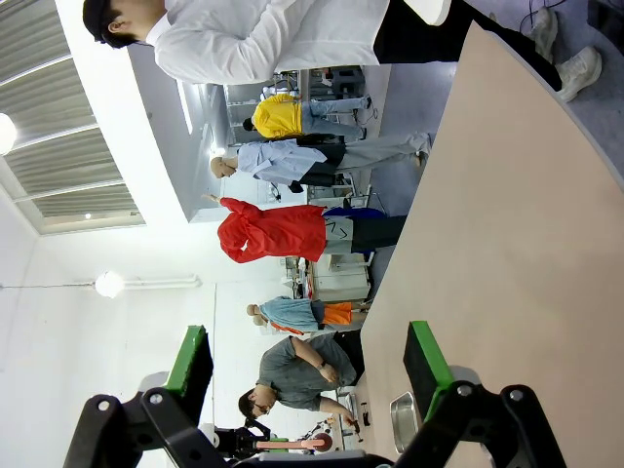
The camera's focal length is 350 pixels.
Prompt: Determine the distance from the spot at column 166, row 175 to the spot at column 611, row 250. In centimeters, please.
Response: Just about 385.6 cm.

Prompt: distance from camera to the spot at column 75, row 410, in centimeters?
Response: 364.7 cm from the camera.

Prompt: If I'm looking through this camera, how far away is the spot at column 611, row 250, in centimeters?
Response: Depth: 22.1 cm.

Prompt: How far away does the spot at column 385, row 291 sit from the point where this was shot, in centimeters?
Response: Somewhere near 95.7 cm.

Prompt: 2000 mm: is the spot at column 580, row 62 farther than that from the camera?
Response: no

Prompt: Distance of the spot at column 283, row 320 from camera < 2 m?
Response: no

